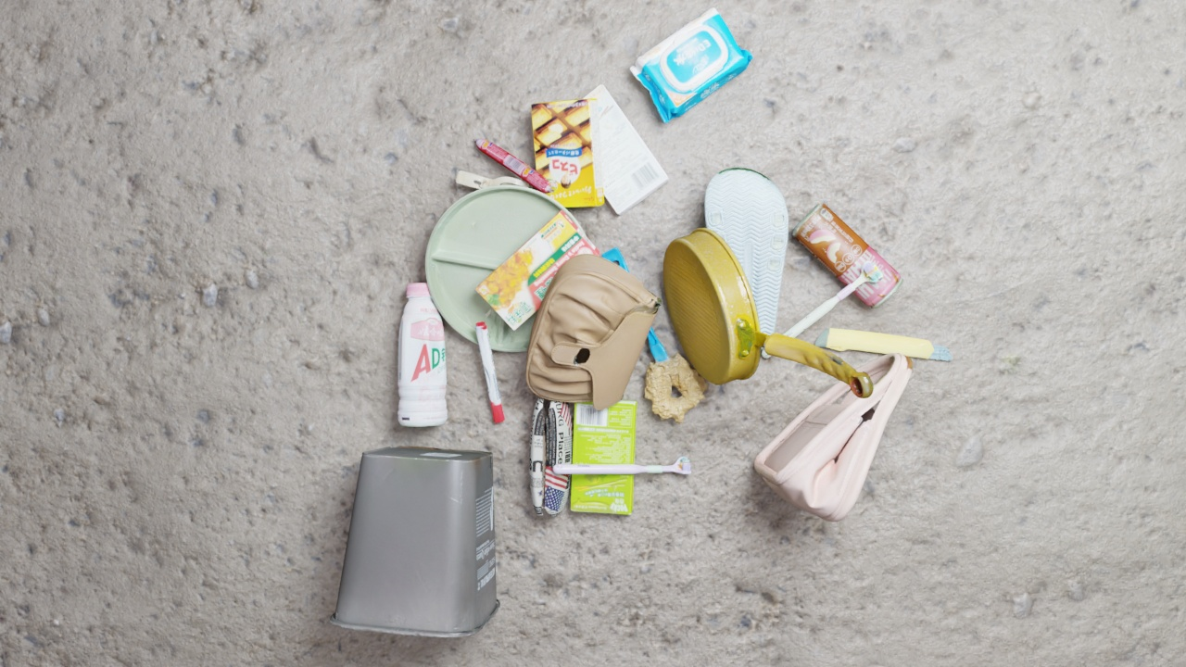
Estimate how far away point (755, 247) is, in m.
1.078
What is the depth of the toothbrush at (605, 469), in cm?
114.3
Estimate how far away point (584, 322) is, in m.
1.054
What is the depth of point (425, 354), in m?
1.146
